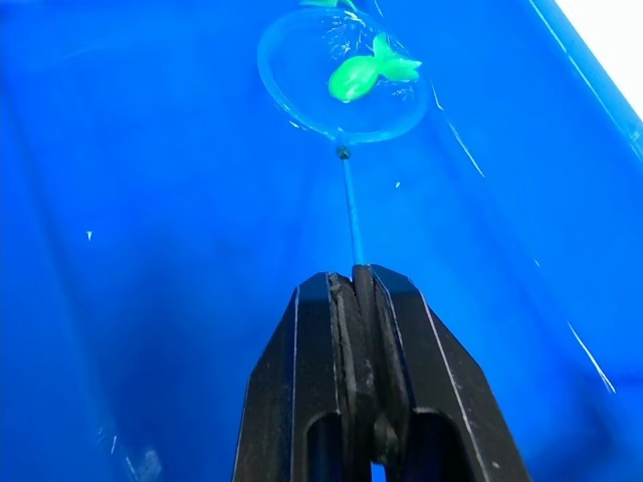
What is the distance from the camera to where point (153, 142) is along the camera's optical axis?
0.152 m

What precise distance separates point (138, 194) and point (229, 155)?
0.121ft

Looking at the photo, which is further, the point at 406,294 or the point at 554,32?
the point at 554,32

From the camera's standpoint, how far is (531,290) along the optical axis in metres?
0.161

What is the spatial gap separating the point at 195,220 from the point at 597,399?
0.167 meters

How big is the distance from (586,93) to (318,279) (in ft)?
0.445

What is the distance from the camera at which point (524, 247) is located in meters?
0.166

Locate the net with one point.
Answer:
(342, 90)

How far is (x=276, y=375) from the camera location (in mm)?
61

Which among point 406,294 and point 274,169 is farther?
point 274,169

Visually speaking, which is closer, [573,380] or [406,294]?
[406,294]

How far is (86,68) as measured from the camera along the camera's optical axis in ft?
0.512

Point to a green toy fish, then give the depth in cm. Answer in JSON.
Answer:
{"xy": [364, 73], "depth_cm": 16.9}

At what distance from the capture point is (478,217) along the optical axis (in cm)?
16.8

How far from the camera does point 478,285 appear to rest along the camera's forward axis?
0.159 m

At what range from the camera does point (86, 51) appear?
0.518 feet

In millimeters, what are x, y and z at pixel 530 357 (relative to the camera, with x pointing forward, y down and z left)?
(152, 47, -82)

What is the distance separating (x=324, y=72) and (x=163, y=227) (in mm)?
94

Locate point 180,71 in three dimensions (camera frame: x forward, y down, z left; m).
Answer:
(0.162, -0.069, 0.059)
